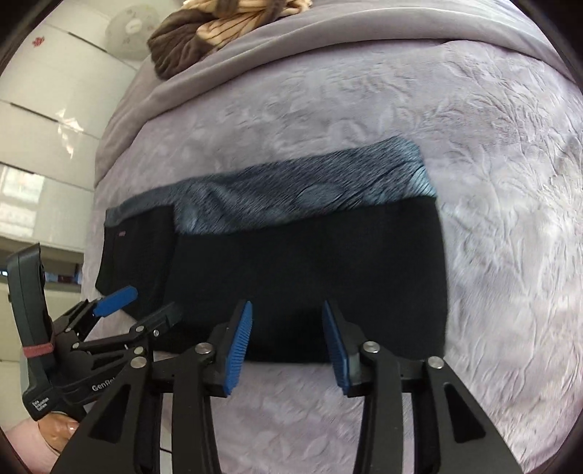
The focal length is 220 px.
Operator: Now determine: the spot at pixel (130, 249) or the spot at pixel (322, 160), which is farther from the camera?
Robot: spot at pixel (130, 249)
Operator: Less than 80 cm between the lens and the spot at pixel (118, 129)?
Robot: Yes
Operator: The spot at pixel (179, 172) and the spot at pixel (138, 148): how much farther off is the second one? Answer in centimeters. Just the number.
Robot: 8.4
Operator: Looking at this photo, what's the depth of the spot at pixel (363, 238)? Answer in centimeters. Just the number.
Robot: 16.2
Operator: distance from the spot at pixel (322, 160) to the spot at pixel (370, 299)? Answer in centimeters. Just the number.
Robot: 12.9
